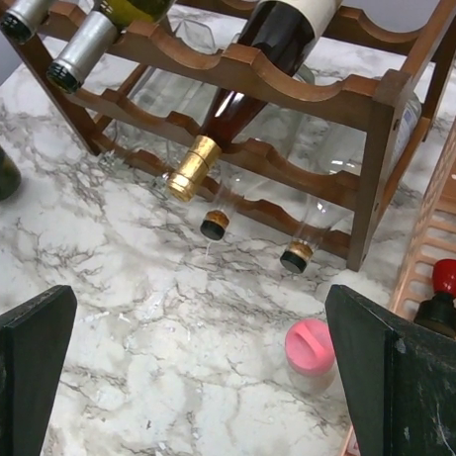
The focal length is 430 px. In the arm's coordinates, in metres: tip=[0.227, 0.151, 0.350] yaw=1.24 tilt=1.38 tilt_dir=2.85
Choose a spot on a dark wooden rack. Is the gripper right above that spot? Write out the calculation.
Dark wooden rack: at (261, 80)
Spot straight below the gripper: (277, 416)
Error right in the picture: about 0.023 m (measured in the arm's xy plane; from this camera angle, the point appears left of the landing spot)
Error up in the picture: about 0.201 m
Picture right, in the arm's axes = (cos(yaw), sin(yaw)) = (cos(1.24), sin(1.24)) = (0.325, 0.946)
Picture up, in the arm's axes = (-sin(yaw), cos(yaw)) = (-0.946, 0.325)
Move = error right * picture right + error up * picture up = 0.023 * (0.325, 0.946) + 0.201 * (-0.946, 0.325) = (-0.183, 0.087) m
Target = tip + move = (0.227, 0.151) + (-0.183, 0.087) = (0.044, 0.238) m
Length of the move = sqrt((-0.183)^2 + 0.087^2) = 0.203 m
Lined up (within 0.02 m)? 0.203 >= 0.02, so no
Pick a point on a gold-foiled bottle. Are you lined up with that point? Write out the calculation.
Gold-foiled bottle: at (197, 163)
Spot straight below the gripper: (277, 416)
Error right in the picture: about -0.050 m
Error up in the picture: about 0.210 m
Picture right, in the arm's axes = (cos(yaw), sin(yaw)) = (cos(1.24), sin(1.24)) = (0.325, 0.946)
Picture up, in the arm's axes = (-sin(yaw), cos(yaw)) = (-0.946, 0.325)
Move = error right * picture right + error up * picture up = -0.050 * (0.325, 0.946) + 0.210 * (-0.946, 0.325) = (-0.215, 0.021) m
Target = tip + move = (0.227, 0.151) + (-0.215, 0.021) = (0.012, 0.172) m
Length of the move = sqrt((-0.215)^2 + 0.021^2) = 0.216 m
Lined up (within 0.02 m)? 0.216 >= 0.02, so no
